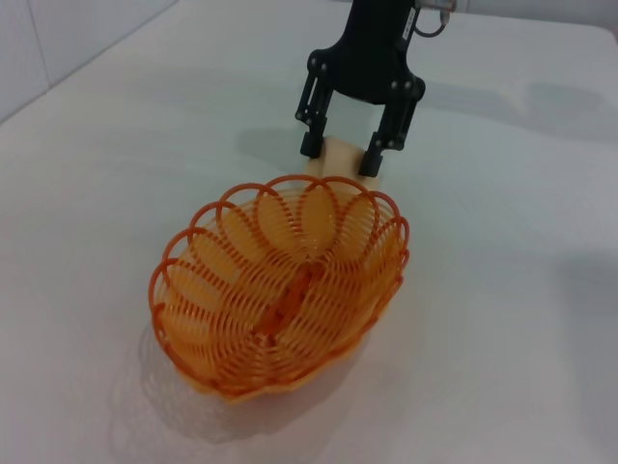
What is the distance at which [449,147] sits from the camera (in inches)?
21.08

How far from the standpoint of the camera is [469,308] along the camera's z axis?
1.228ft

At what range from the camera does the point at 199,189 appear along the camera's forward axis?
47.2 centimetres

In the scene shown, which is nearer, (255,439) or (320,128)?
(255,439)

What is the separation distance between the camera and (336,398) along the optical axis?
0.318 meters

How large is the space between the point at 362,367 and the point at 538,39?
0.595m

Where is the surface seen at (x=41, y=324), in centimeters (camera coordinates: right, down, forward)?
(-15.7, 5.4, 35.7)

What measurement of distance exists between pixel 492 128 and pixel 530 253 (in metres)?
0.189

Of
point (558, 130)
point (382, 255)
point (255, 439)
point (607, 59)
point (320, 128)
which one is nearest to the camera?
point (255, 439)

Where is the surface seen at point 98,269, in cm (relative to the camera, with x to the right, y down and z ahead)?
(-13.6, 2.3, 39.6)

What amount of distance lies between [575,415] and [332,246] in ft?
0.559

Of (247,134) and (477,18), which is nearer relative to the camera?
(247,134)

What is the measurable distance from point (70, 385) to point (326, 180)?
20.0 cm

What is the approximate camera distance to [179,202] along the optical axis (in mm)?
457

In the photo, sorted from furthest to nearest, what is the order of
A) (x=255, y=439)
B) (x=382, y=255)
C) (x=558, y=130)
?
(x=558, y=130) → (x=382, y=255) → (x=255, y=439)

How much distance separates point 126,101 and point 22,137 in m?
0.108

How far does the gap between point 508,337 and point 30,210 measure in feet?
1.146

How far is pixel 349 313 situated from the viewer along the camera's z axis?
0.346 metres

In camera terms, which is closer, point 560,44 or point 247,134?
point 247,134

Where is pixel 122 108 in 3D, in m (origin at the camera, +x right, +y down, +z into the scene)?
(-0.177, -0.123, 0.580)

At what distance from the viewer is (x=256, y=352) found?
325mm

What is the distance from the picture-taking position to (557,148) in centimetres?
53.6

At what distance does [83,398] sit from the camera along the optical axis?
12.42 inches
